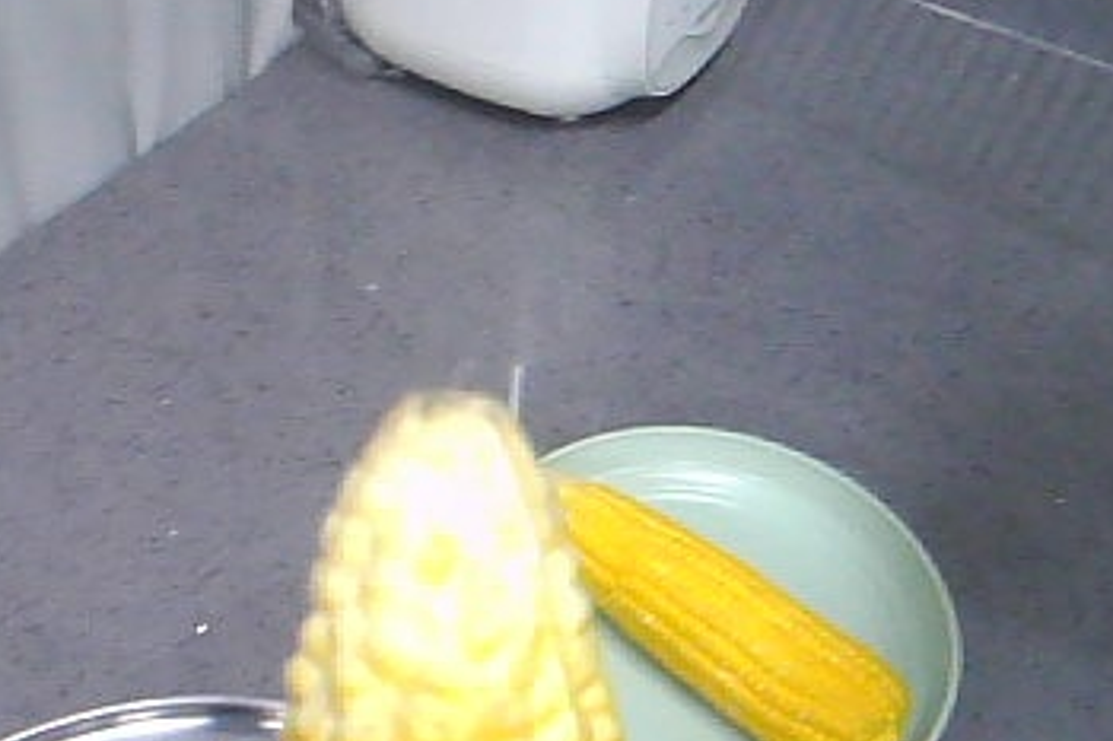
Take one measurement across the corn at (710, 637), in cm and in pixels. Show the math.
True span ≈ 4.9 cm
Edge pixels: (682, 679), (756, 571)
Span in the image = √((756 − 682)² + (679 − 571)²) = 131 px
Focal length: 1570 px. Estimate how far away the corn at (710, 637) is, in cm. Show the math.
Distance from the camera = focal length × true span ÷ span in the image = 1570 × 4.9 ÷ 131 = 58.7 cm
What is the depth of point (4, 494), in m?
0.67
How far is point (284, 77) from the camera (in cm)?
87.5
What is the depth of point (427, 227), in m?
0.79
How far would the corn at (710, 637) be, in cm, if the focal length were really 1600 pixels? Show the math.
Distance from the camera = focal length × true span ÷ span in the image = 1600 × 4.9 ÷ 131 = 59.8 cm
